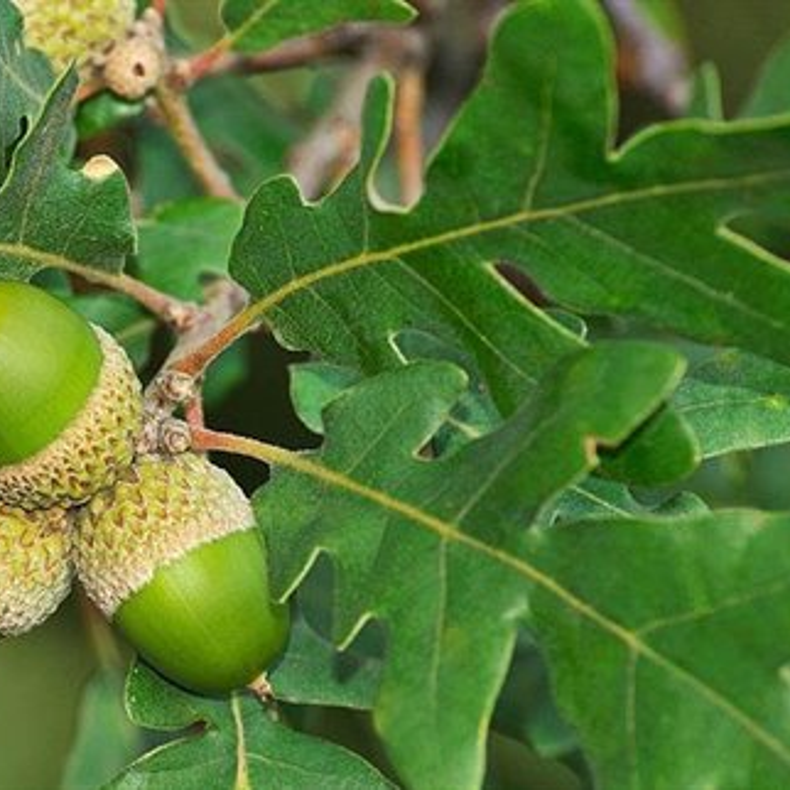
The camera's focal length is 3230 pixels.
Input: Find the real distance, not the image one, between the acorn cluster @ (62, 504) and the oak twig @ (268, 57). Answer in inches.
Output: 4.4 inches
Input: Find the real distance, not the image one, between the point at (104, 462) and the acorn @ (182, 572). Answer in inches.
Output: 0.5 inches
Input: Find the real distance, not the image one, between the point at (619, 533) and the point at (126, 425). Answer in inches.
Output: 1.9 inches
